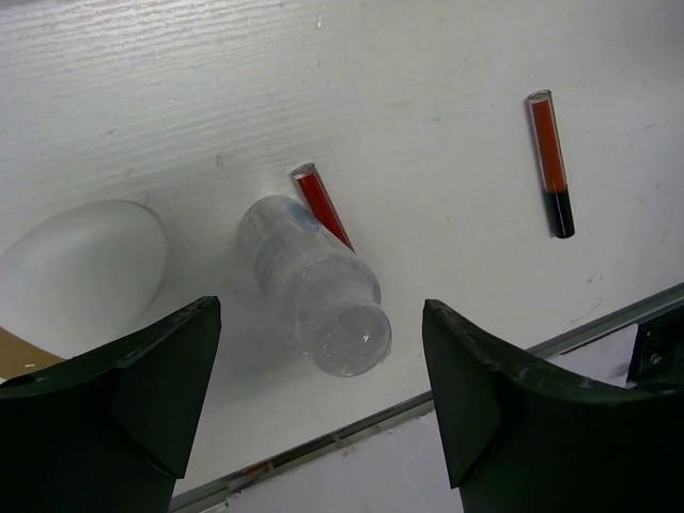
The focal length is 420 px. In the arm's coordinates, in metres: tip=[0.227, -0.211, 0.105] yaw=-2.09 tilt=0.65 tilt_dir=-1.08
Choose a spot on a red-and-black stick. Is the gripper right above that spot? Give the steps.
Red-and-black stick: pixel (321, 203)
Where the gripper would land: (318, 307)
Error right in the picture: about 0.031 m
Error up in the picture: about 0.019 m
Picture right, in the arm's axes = (cos(yaw), sin(yaw)) = (cos(-2.09), sin(-2.09)) = (-0.496, -0.868)
Picture up, in the arm's axes = (-sin(yaw), cos(yaw)) = (0.868, -0.496)
Move = error right * picture right + error up * picture up = 0.031 * (-0.496, -0.868) + 0.019 * (0.868, -0.496) = (0.001, -0.036) m
Goal = tip + move = (0.227, -0.211) + (0.001, -0.036) = (0.228, -0.247) m
Length of the move = sqrt(0.001^2 + (-0.036)^2) = 0.036 m
Lined up (within 0.02 m)? 0.036 >= 0.02, so no
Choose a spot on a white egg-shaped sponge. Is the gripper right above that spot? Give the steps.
White egg-shaped sponge: pixel (80, 273)
Where the gripper would land: (318, 307)
Error right in the picture: about -0.087 m
Error up in the picture: about -0.001 m
Picture right, in the arm's axes = (cos(yaw), sin(yaw)) = (cos(-2.09), sin(-2.09)) = (-0.496, -0.868)
Picture up, in the arm's axes = (-sin(yaw), cos(yaw)) = (0.868, -0.496)
Move = error right * picture right + error up * picture up = -0.087 * (-0.496, -0.868) + (-0.001) * (0.868, -0.496) = (0.042, 0.076) m
Goal = tip + move = (0.227, -0.211) + (0.042, 0.076) = (0.269, -0.135) m
Length of the move = sqrt(0.042^2 + 0.076^2) = 0.087 m
Lined up (within 0.02 m)? 0.087 >= 0.02, so no
